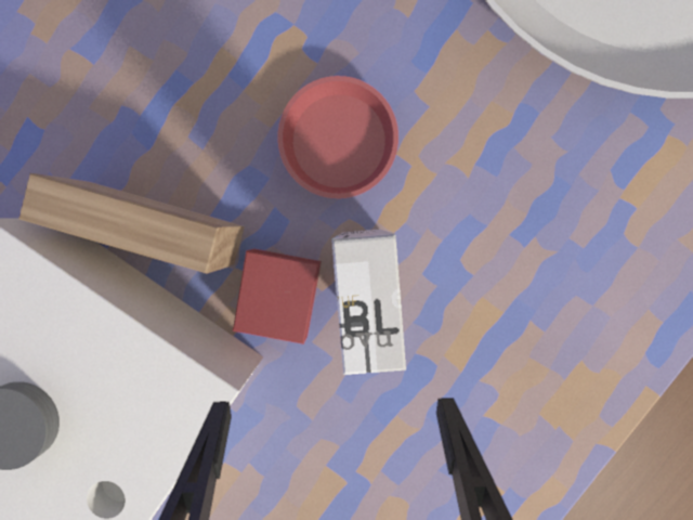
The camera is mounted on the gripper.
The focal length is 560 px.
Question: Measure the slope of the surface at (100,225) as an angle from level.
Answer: 0°

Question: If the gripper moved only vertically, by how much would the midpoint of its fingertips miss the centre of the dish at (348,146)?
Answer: 9.0 cm

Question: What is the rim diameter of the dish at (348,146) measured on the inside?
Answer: 5.8 cm

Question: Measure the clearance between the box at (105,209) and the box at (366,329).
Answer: 5.5 cm

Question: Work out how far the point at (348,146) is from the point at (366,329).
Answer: 14.7 cm

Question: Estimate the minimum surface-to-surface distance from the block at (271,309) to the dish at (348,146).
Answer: 3.5 cm

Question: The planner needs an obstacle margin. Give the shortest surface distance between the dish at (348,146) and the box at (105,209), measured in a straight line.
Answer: 3.8 cm

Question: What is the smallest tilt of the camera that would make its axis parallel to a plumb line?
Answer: 4°

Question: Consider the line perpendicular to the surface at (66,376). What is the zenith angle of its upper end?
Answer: 0°

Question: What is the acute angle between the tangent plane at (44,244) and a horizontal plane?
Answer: 90°

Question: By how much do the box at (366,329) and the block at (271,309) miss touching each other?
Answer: 1.3 cm

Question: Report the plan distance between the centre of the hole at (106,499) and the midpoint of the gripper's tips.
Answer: 13.6 cm

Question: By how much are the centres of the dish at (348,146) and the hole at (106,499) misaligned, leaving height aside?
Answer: 20.0 cm

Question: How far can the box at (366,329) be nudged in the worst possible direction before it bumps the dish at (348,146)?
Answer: 1.8 cm

